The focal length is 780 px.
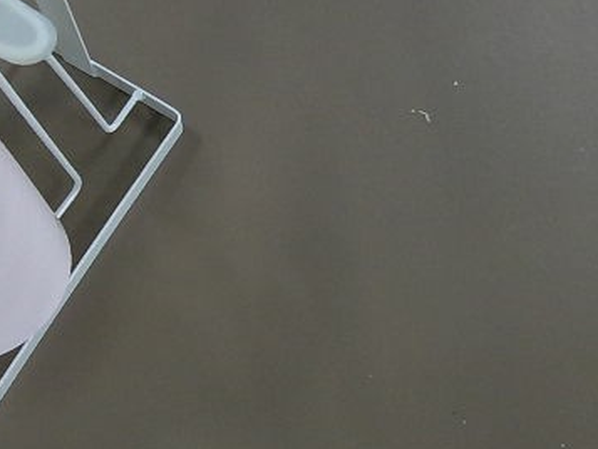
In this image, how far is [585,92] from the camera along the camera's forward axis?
0.426 m

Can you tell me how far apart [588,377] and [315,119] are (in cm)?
18.7

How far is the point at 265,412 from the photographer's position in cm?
36.7

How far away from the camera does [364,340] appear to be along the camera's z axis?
38.0 cm

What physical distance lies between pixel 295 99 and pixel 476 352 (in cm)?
15.8

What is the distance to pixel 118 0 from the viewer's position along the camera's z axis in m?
0.418

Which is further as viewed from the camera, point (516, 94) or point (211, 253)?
point (516, 94)

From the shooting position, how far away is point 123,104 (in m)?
0.401

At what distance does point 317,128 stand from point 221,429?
159 millimetres

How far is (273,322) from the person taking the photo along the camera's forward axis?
1.242ft

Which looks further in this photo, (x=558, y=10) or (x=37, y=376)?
(x=558, y=10)

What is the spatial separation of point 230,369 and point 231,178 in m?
0.096

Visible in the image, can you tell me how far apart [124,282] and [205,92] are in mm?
108

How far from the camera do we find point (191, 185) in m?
0.394

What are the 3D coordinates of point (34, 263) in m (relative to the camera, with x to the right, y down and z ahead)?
(-0.091, 0.014, 0.266)

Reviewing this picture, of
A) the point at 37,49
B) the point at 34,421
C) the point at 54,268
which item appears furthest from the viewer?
the point at 34,421

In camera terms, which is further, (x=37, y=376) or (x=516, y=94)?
(x=516, y=94)

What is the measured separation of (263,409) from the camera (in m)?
0.367

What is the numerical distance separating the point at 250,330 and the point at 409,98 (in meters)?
0.150

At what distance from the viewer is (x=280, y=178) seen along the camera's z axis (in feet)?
1.308

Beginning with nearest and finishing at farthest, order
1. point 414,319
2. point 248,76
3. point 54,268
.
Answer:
point 54,268 → point 414,319 → point 248,76

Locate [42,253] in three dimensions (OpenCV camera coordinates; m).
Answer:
(-0.090, 0.010, 0.271)

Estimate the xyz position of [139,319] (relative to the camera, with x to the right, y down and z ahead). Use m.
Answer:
(-0.077, 0.046, 0.373)
